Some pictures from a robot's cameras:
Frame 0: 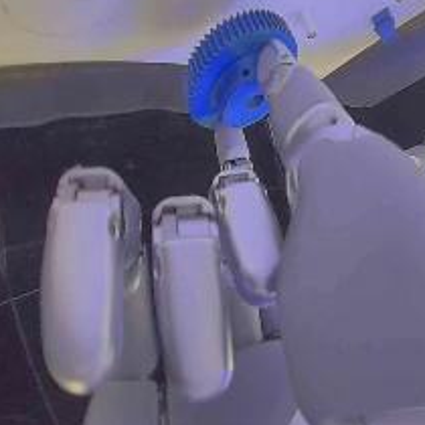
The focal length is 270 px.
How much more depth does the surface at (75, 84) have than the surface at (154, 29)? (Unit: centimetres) 2.6
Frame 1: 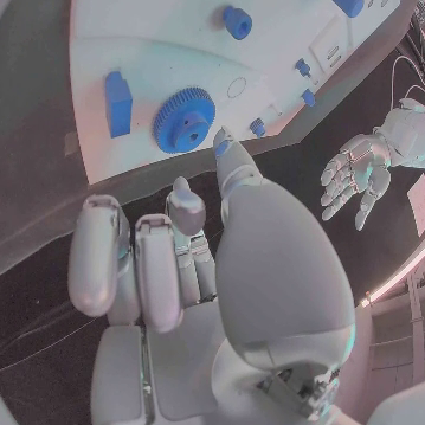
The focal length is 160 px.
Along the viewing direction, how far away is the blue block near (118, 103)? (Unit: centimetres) 6.2
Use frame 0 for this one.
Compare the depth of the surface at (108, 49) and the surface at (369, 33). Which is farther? surface at (369, 33)
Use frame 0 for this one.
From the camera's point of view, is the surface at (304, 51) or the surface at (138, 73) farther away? surface at (304, 51)
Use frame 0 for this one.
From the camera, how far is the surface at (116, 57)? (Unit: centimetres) 17.6
